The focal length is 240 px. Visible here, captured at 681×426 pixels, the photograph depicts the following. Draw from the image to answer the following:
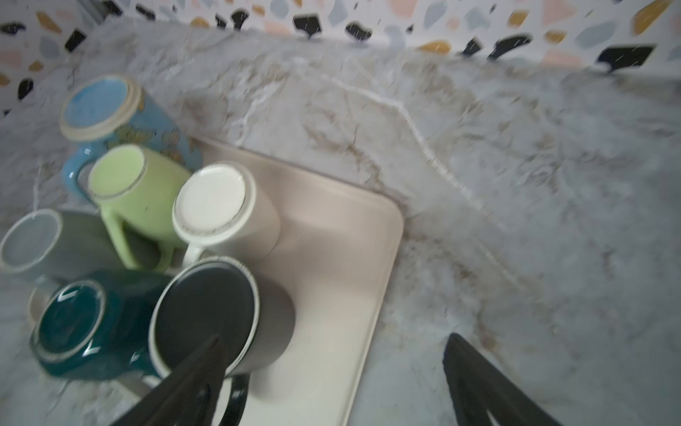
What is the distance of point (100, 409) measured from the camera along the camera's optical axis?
0.238 metres

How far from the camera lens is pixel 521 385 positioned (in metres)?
0.211

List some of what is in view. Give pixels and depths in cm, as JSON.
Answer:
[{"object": "black mug", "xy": [206, 302], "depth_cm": 17.2}, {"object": "tray", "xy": [332, 228], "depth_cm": 28.4}]

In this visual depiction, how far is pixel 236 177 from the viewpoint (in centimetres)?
22.8

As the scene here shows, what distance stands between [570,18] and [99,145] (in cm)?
59.9

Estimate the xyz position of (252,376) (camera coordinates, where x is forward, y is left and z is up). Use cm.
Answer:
(23.2, 8.1, -15.0)

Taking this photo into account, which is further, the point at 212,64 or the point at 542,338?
the point at 212,64

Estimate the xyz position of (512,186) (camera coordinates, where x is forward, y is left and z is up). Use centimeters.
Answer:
(28.5, -21.1, 2.8)

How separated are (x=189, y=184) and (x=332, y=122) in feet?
0.684

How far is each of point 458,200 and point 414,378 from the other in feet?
0.604

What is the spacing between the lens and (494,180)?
290mm

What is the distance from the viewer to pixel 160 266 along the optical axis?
0.890ft

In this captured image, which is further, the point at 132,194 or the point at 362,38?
the point at 362,38

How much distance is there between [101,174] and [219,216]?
116mm

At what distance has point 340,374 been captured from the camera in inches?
8.85

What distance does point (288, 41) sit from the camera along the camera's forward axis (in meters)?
0.443

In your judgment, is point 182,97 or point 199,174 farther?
point 182,97

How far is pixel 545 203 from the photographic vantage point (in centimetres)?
27.2
